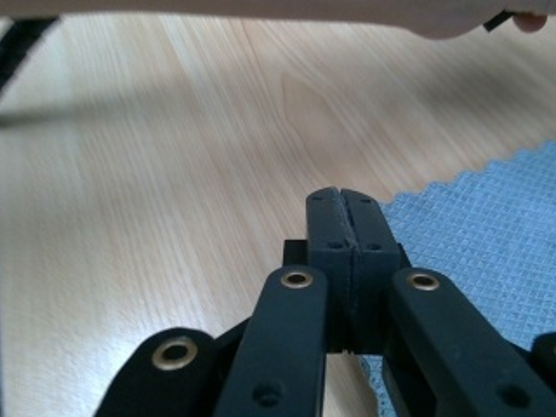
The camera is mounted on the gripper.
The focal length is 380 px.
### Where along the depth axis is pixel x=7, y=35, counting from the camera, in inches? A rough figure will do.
Maybe 6 in.

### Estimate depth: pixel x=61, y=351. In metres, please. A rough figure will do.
0.13 m or so.

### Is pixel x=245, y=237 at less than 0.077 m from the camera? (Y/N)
N.

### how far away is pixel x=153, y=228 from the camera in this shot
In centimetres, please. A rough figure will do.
I'd say 15 cm.

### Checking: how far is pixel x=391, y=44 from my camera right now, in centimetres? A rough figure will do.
Somewhere near 21 cm.

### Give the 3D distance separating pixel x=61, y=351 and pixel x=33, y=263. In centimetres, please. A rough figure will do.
approx 4 cm

